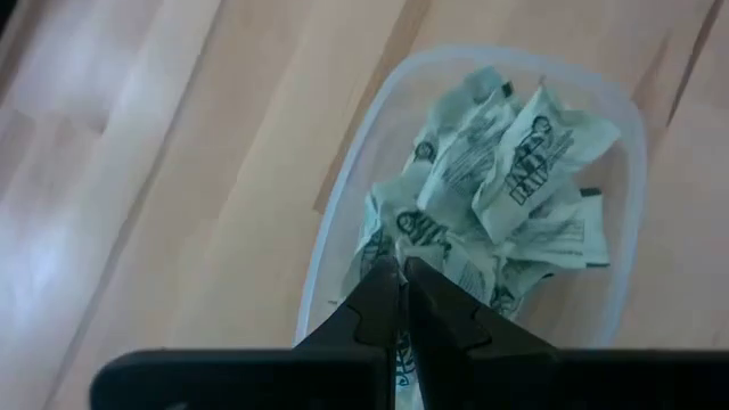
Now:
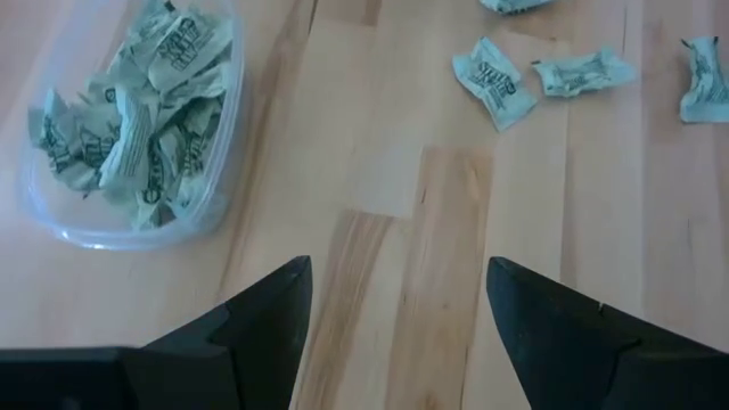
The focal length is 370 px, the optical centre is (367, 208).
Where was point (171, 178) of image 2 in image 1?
hidden
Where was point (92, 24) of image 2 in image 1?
[341, 51]
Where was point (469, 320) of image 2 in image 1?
out of view
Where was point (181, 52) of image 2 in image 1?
[526, 175]
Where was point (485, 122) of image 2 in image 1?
out of view
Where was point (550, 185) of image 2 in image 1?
out of view
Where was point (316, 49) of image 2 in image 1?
[676, 147]
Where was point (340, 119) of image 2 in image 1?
[701, 276]
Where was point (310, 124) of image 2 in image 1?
[649, 274]
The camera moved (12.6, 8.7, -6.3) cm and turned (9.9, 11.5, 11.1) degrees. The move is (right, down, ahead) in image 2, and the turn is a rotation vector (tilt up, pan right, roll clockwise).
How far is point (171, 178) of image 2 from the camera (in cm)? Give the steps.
Match in image 1: hidden, so can't triangulate
Estimated depth ≈ 18.7 cm
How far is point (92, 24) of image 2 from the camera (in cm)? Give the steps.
Match in image 1: (341, 51)
Lens distortion: small
Corrected for the turn = (341, 51) rotated by (-9.9, -11.5, -11.1) degrees = (244, 132)
Parallax in x = 244 - 92 = 152 px
Pixels from centre = 244 - 367 = -123 px
Depth = (focal length * move right - pixels from centre * move ahead) / parallax = (370 * 12.6 - (-123) * (-6.3)) / 152 = (4662 - 774.9) / 152 = 3887.1 / 152 = 25.6 cm
